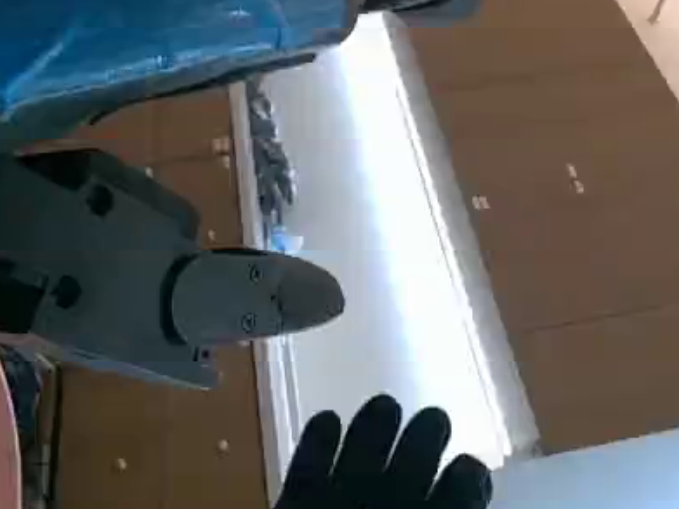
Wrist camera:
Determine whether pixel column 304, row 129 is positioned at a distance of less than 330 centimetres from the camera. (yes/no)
Yes.

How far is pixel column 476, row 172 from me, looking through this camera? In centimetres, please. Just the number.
223.0

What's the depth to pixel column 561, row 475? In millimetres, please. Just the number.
1052

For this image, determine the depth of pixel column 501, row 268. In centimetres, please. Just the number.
206.3

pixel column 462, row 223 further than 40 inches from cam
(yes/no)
Yes.

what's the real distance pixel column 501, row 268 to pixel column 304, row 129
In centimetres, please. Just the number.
88.6

